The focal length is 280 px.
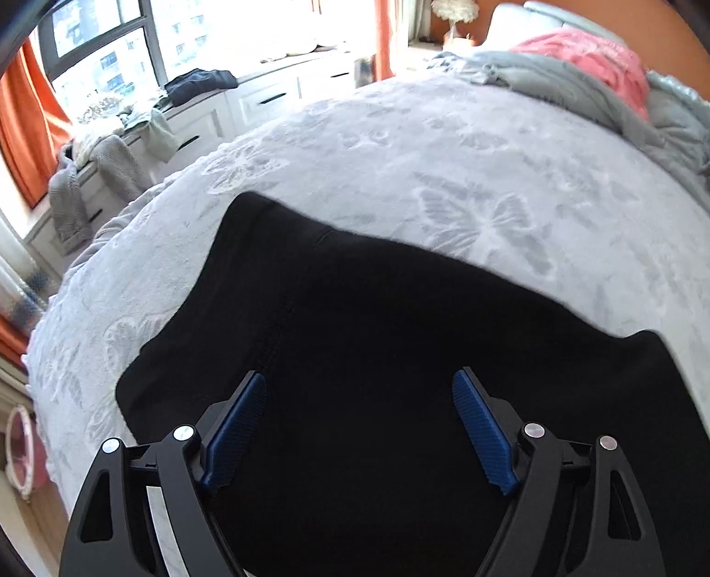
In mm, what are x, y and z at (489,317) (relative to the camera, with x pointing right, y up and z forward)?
(70, -15, 137)

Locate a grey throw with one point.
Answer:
[567, 91]

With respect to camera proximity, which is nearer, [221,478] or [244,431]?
[221,478]

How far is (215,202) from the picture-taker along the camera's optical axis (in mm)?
251

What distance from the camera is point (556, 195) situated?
0.828 feet

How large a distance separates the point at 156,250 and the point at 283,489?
23.1cm

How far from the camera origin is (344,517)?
0.098 metres

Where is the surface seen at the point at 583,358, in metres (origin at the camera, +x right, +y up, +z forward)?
(0.136, -0.040, 0.126)

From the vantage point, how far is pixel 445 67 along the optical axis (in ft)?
1.998

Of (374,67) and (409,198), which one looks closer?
(409,198)

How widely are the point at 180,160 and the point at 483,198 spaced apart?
1.146 meters

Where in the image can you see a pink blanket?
(590, 59)

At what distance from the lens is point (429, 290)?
0.139 metres

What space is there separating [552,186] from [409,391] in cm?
29.8

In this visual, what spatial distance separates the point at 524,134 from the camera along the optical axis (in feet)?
1.137

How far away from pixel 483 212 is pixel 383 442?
20.4 cm

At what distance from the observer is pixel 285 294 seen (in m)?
0.146

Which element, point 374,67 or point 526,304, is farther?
point 374,67

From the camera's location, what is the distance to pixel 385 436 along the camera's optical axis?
11.9 cm
